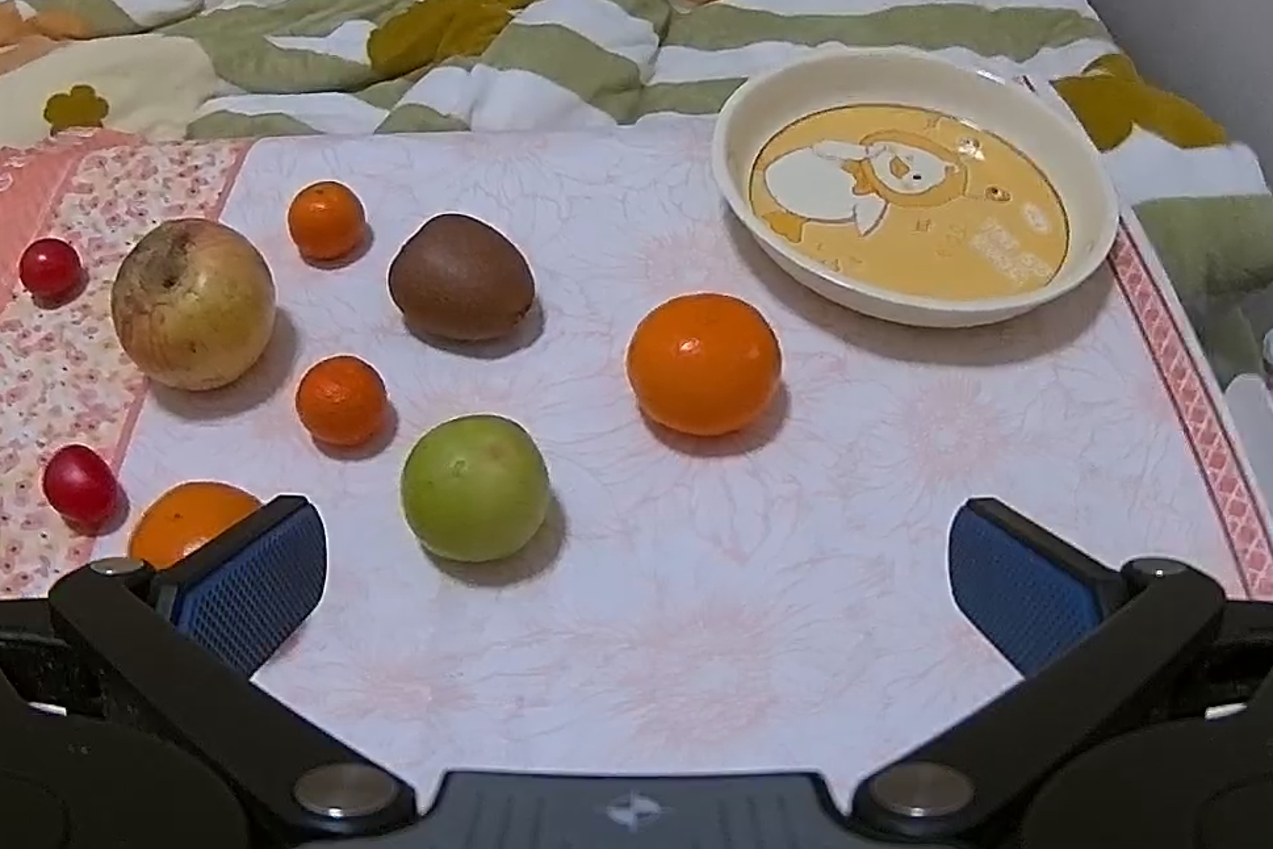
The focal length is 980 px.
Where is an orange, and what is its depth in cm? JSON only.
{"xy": [703, 364], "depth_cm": 36.3}
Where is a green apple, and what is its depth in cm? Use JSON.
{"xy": [476, 488], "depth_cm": 31.8}
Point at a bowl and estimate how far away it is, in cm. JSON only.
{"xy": [736, 183], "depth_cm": 45.5}
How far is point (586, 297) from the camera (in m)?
0.437
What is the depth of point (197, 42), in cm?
87.9
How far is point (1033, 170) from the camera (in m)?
0.490
